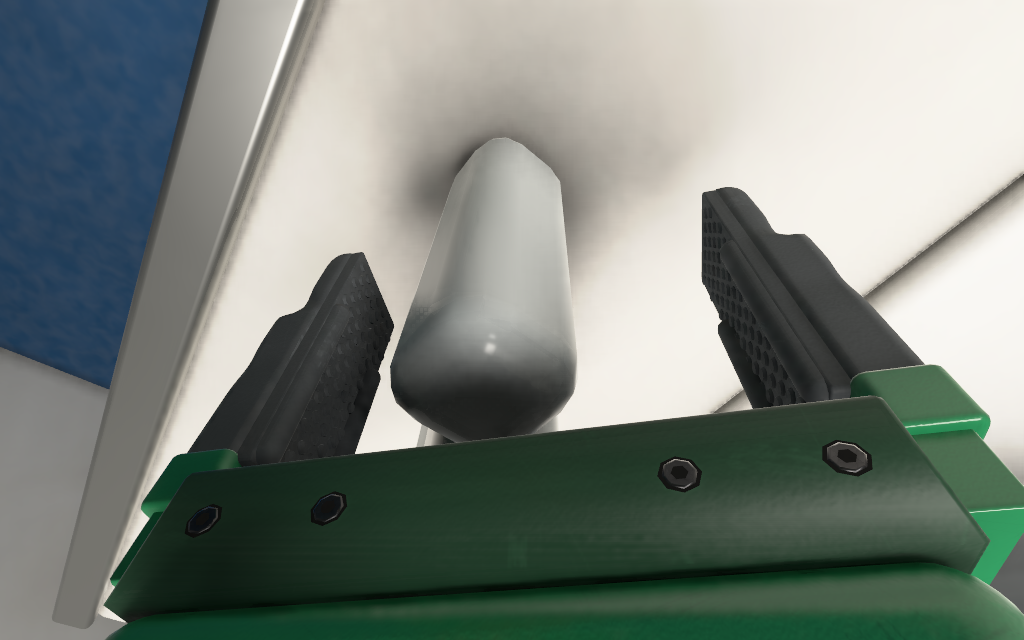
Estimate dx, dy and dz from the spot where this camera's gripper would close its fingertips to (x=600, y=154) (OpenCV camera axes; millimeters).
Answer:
(26, -45, 39)

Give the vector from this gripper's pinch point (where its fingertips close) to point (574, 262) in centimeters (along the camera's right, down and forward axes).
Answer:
(2.0, -0.8, 6.6)

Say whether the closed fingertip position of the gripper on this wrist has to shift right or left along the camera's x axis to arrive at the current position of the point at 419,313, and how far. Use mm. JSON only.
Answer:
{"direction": "left", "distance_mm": 26}

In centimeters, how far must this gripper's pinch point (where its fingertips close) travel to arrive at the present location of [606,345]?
10.4

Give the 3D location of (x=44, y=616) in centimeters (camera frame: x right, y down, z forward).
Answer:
(-100.4, 63.7, 111.8)

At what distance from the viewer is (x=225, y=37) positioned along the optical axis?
166 mm

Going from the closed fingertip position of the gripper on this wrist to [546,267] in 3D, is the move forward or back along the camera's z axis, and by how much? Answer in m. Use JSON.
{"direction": "back", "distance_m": 0.029}

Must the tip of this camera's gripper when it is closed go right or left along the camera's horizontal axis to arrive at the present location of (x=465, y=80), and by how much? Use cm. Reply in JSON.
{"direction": "left", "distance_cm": 2.2}

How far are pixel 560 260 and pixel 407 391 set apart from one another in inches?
2.12

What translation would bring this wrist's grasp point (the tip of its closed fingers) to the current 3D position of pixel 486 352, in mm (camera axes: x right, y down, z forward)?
(-11, 22, -57)

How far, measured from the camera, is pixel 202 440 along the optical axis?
0.317 ft

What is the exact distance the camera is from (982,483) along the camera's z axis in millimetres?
62

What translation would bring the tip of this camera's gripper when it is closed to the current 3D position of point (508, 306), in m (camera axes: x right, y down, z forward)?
(-0.007, 0.014, -0.052)

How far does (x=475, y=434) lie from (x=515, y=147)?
10.6 cm

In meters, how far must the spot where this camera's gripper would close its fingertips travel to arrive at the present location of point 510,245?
0.034

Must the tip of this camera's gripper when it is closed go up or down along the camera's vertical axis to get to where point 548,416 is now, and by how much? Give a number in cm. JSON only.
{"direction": "down", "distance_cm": 3.6}

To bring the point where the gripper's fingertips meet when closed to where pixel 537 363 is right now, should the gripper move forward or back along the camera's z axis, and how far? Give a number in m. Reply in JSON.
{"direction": "back", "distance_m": 0.053}

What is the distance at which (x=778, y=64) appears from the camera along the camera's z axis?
17.2 cm

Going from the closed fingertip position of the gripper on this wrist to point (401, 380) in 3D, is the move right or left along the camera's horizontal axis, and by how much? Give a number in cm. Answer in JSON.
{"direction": "left", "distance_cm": 2.8}

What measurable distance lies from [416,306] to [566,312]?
3.4cm
